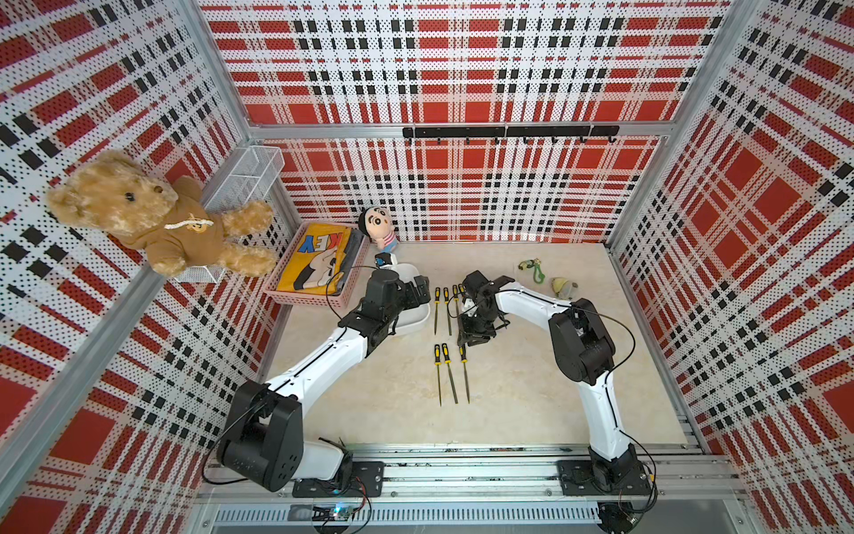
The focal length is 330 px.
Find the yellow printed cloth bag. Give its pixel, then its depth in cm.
(317, 260), 109.1 cm
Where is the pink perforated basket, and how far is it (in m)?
(312, 263), 1.086 m
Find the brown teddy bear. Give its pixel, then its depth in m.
(177, 231), 0.560 m
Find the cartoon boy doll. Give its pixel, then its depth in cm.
(374, 222), 110.4 cm
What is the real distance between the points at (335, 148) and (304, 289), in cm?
44.3
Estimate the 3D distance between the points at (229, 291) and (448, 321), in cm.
60.9
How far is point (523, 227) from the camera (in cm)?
125.4
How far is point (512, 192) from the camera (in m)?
1.130
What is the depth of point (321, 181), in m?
1.075
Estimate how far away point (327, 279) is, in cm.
101.3
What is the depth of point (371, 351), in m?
0.632
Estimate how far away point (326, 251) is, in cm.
110.3
